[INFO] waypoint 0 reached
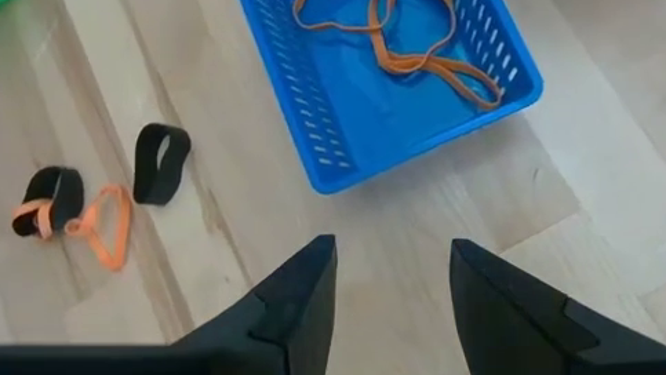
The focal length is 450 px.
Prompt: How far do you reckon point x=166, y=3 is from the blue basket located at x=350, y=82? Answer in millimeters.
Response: 153 mm.

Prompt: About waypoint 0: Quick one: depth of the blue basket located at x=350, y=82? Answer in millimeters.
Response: 270 mm.

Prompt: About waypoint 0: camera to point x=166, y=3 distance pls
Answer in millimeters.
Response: 318 mm.

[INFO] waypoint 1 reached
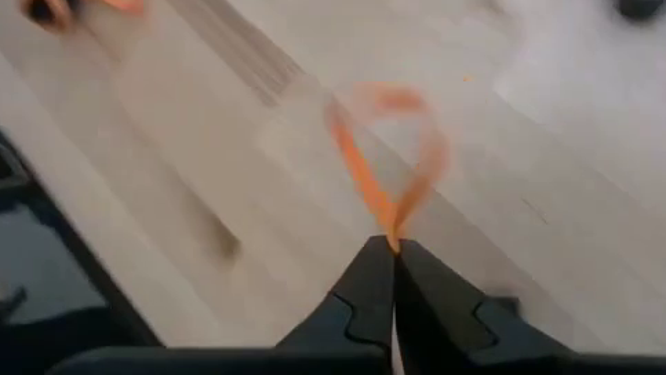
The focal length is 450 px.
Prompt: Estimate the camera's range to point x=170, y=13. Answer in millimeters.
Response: 253 mm.

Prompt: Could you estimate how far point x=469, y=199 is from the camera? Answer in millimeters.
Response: 187 mm.

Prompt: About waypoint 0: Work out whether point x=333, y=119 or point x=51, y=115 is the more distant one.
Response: Point x=51, y=115.

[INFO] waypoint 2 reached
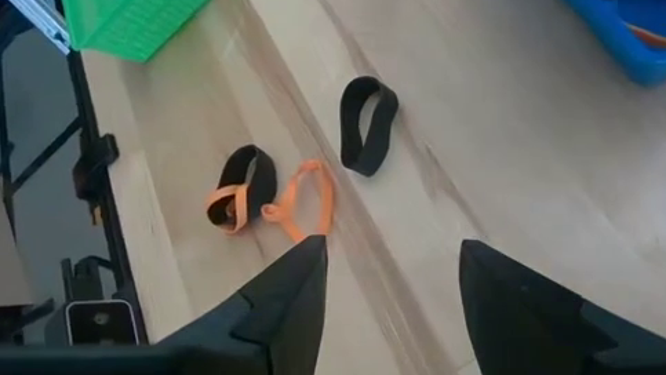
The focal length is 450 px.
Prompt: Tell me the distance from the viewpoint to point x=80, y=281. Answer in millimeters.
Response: 316 mm.

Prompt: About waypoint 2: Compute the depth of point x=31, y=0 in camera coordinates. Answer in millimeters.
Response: 453 mm.

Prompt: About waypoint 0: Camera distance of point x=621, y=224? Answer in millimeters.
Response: 223 mm.

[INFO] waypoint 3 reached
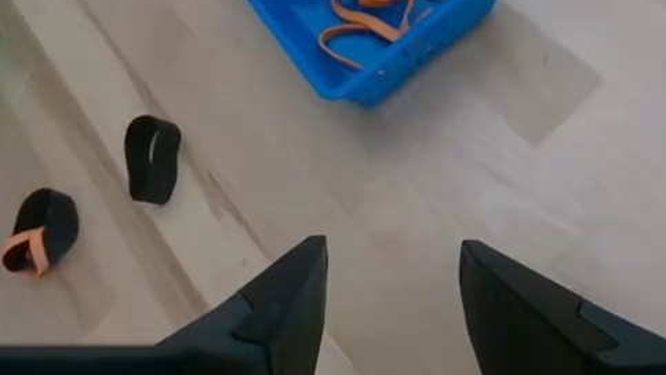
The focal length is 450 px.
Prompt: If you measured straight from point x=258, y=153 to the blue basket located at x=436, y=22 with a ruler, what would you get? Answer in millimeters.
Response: 128 mm.

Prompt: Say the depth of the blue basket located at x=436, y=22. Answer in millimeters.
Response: 185 mm.

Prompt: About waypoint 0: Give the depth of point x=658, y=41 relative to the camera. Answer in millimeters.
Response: 224 mm.

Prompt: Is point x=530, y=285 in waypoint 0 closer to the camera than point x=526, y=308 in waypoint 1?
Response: Yes.

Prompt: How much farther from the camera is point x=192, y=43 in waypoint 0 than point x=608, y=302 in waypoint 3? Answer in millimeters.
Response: 115 mm.

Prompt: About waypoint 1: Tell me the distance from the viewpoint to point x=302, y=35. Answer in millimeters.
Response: 216 mm.

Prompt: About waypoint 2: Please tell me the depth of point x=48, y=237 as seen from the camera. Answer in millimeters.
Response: 1986 mm.

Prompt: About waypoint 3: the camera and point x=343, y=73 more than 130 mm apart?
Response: Yes.

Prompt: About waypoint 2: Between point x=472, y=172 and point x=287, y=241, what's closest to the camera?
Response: Point x=472, y=172.

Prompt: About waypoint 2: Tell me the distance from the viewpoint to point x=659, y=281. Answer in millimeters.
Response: 173 mm.

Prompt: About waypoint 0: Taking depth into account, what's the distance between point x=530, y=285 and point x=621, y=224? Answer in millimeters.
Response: 185 mm.

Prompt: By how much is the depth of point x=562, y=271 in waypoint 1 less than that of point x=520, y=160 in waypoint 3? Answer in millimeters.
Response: 44 mm.

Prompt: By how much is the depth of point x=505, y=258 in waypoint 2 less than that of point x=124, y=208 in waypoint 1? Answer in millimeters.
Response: 194 mm.

